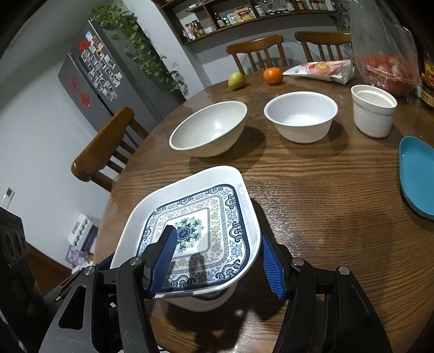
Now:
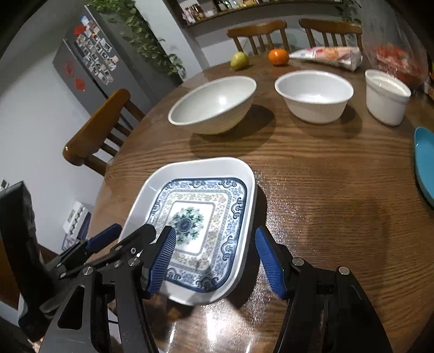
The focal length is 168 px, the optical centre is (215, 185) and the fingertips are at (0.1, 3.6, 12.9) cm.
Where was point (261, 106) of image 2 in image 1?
[253, 127]
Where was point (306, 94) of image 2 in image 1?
[294, 115]
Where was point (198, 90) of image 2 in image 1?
[195, 115]
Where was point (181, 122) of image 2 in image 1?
[180, 147]
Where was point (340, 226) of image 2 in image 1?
[320, 239]
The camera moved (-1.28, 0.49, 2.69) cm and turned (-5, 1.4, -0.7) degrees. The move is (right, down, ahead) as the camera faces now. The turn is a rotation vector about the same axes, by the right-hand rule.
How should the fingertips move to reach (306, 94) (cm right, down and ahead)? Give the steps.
In image 1: (294, 115)
Lens distortion: too large to triangulate
Estimated depth ~ 21.5 cm
Right of the camera ~ 14.8 cm
Down from the camera ~ -14.9 cm
Offset = (right, down, depth) - fingertips = (14.8, -14.9, 21.5) - (0.1, 3.6, 12.9) = (14.7, -18.5, 8.6) cm
Between the fingers? no
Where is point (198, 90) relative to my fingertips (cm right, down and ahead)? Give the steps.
In image 1: (195, 115)
Lens distortion: too large to triangulate
Estimated depth ~ 27.0 cm
Right of the camera ~ -3.2 cm
Down from the camera ~ -17.2 cm
Offset = (right, down, depth) - fingertips = (-3.2, -17.2, 27.0) - (0.1, 3.6, 12.9) = (-3.3, -20.8, 14.1) cm
Between the fingers? no
